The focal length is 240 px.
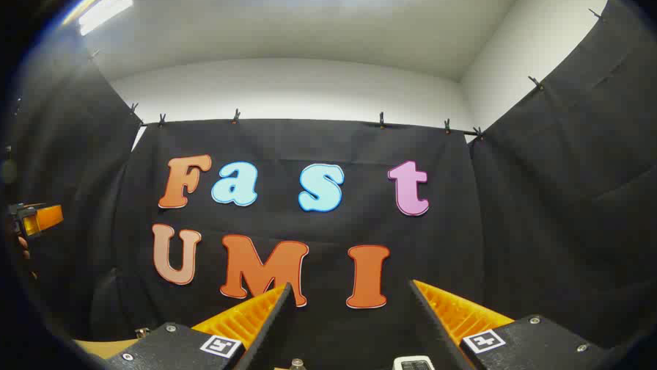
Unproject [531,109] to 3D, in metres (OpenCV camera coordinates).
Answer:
(0.829, -0.359, 0.648)

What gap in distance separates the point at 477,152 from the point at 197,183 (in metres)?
1.25

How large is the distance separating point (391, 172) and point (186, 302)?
1.00m

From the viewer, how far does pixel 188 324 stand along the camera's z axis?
2.083 feet

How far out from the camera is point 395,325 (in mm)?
677

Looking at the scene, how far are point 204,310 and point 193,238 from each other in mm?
313

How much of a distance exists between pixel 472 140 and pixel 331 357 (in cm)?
126.2

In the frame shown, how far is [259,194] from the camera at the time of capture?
83.3 centimetres

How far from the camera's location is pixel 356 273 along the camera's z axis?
0.74m

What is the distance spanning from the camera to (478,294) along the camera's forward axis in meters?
0.69

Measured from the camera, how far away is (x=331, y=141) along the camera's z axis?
0.93m

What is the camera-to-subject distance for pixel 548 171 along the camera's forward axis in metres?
0.56

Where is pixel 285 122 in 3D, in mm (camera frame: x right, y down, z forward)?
(-188, -302, 971)

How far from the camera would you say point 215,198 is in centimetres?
81.4

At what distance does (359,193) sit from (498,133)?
2.336 ft

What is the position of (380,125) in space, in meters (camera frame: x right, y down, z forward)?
(0.224, -0.298, 0.980)

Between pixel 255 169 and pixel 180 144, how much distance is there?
43.3 cm

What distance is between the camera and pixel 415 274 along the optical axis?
0.74 m
